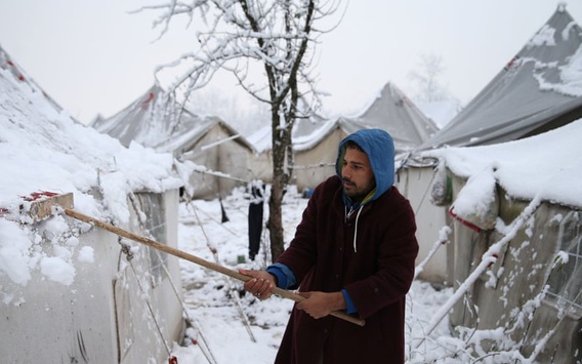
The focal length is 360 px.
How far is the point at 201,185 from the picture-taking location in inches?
591

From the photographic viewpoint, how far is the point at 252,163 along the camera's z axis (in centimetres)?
1723

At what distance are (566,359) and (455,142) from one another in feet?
14.1

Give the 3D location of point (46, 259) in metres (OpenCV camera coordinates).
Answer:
(-1.19, 0.38, 1.73)

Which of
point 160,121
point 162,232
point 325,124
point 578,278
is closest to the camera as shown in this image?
point 578,278

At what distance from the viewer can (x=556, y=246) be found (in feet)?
8.60

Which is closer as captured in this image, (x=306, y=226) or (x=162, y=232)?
(x=306, y=226)

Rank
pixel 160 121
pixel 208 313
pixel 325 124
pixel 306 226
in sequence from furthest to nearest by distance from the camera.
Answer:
pixel 325 124, pixel 160 121, pixel 208 313, pixel 306 226

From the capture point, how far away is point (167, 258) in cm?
411

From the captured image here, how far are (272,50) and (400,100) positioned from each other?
1086cm

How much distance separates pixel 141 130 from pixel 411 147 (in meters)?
9.49

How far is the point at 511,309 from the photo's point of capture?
9.85 feet

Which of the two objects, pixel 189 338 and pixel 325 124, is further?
pixel 325 124

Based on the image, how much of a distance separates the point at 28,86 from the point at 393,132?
39.3 ft

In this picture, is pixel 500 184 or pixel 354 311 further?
pixel 500 184

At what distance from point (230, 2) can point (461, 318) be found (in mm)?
4690

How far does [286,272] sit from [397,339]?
0.58 metres

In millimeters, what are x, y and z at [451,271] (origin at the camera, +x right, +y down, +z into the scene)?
(2441, 1361, 5549)

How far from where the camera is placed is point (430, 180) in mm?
6120

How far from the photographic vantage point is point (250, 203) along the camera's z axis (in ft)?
21.0

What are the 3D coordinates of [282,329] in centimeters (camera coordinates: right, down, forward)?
(-12, 192, 467)

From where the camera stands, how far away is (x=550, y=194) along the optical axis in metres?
2.63

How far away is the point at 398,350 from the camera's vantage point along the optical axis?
5.26 ft
